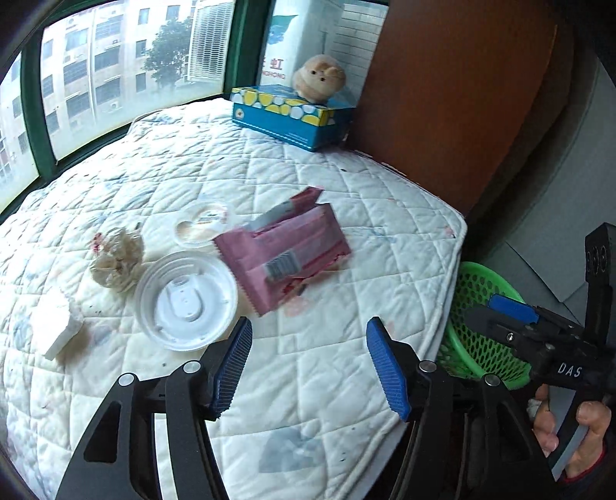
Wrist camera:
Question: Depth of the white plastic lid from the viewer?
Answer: 19.2 cm

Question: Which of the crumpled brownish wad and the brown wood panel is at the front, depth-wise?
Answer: The crumpled brownish wad

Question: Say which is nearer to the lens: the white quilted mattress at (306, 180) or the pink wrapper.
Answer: The pink wrapper

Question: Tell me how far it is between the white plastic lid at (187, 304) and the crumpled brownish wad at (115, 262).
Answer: 8.1 cm

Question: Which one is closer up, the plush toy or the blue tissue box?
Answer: The plush toy

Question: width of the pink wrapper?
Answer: 7.0 cm

